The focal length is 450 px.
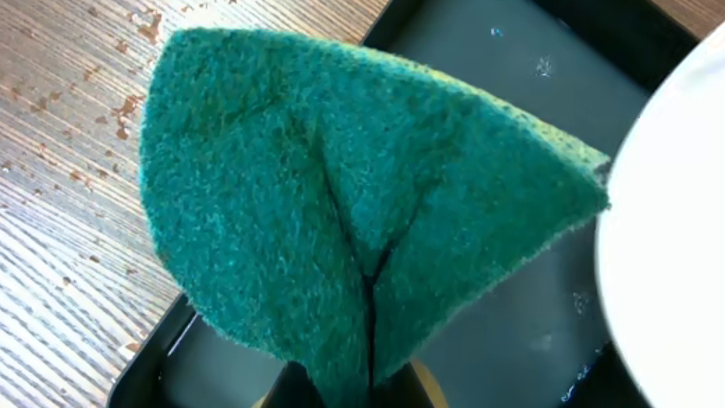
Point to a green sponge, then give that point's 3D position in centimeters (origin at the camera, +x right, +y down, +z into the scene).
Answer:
(338, 205), at (-0.4, 0.0, 7.5)

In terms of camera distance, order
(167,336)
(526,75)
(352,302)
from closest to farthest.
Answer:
(352,302) < (167,336) < (526,75)

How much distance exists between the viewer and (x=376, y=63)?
72 mm

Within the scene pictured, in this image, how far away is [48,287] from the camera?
0.211m

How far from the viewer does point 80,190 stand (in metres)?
0.209

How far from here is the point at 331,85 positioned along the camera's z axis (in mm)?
72

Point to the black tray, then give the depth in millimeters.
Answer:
(490,67), 217 millimeters

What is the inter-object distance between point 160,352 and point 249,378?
0.141 feet

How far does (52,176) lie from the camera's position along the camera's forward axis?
208 millimetres

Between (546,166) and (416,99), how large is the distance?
0.022m

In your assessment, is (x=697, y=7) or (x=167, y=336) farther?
(x=697, y=7)

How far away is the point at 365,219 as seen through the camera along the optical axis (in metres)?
0.075

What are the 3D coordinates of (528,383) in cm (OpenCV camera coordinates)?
(8.1, 8.8, 22.6)

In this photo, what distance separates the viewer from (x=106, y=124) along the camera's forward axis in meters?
0.208

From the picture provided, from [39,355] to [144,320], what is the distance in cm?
5.3

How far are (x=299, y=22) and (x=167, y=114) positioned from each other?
0.507ft

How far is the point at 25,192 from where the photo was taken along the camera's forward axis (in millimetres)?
207

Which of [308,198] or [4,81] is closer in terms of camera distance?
[308,198]

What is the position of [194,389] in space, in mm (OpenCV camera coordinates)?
(-81, 88, 215)
